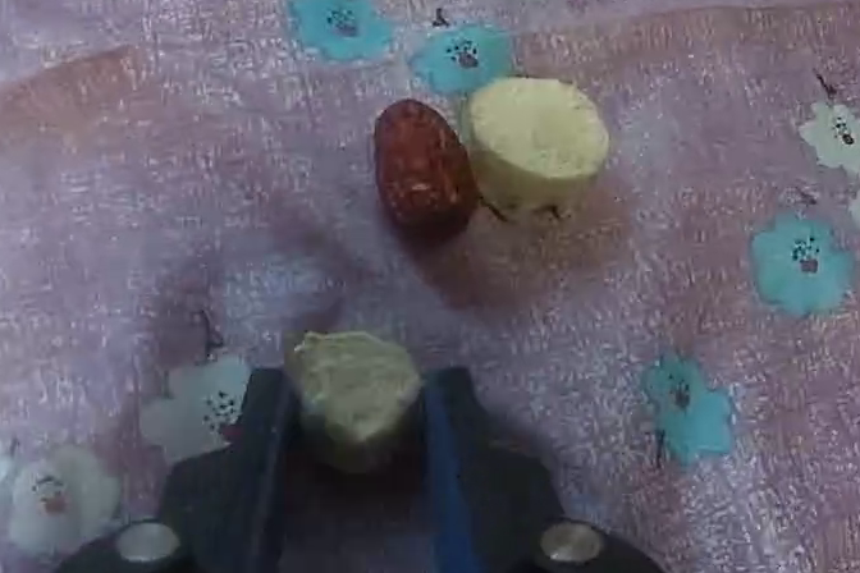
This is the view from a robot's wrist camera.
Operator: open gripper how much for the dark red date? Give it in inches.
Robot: 0.7
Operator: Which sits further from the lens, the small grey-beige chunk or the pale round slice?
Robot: pale round slice
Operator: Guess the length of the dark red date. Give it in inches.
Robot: 1.1
